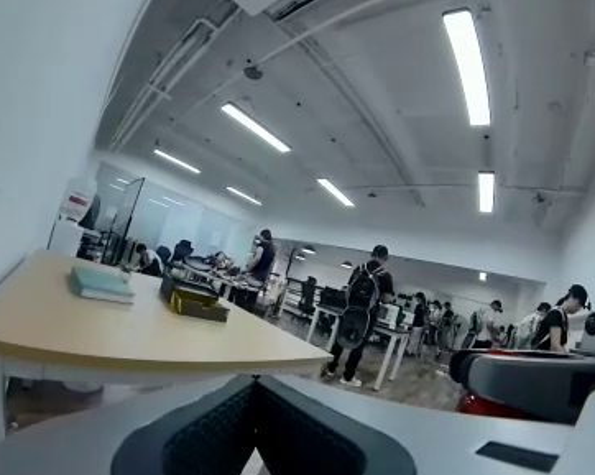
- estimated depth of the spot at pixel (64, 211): 1.80 m.
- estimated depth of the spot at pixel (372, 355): 4.46 m.
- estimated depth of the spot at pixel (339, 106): 3.66 m.
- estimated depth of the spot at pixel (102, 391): 1.06 m.
